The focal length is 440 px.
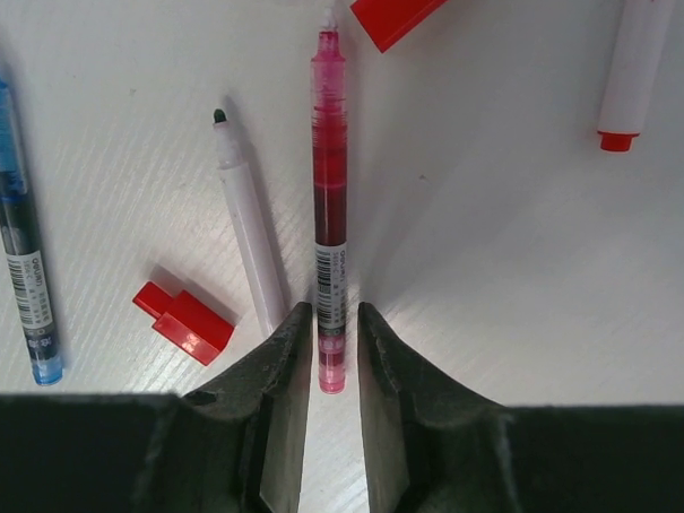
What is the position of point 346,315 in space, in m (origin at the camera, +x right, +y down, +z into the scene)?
(0.002, 0.020, 0.151)

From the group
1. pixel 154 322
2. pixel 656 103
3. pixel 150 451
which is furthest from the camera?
pixel 154 322

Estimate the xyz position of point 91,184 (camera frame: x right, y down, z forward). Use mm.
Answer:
(-78, -22, 137)

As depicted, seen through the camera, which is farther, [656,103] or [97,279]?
[97,279]

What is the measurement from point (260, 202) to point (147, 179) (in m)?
0.036

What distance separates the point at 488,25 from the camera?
11.0cm

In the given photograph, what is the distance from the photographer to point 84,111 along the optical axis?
12.6 centimetres

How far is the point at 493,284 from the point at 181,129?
0.350 feet

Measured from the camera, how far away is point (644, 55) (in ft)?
0.350

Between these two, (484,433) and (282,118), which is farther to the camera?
(282,118)

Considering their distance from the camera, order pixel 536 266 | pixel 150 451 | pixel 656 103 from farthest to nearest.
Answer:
1. pixel 536 266
2. pixel 656 103
3. pixel 150 451

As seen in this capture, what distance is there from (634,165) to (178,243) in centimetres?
13.8

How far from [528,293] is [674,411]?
114 mm

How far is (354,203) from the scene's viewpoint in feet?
0.437

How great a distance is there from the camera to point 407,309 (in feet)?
0.488

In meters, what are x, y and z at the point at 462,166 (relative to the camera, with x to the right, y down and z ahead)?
(0.034, -0.026, 0.126)

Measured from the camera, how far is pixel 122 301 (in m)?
0.156

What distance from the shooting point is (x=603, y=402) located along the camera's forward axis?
16.1 cm

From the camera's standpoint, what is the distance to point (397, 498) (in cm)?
6.6

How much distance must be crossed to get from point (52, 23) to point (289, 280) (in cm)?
9.7

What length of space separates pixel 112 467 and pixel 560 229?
0.132m

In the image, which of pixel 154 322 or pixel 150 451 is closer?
pixel 150 451

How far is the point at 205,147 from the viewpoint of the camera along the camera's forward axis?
0.129 m
